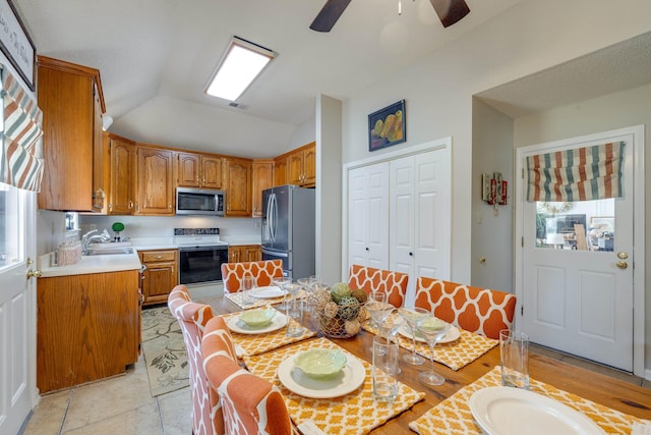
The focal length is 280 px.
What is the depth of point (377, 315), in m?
1.206
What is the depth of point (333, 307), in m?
1.221
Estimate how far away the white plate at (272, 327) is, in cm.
132.7
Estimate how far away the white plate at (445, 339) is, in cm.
124.3
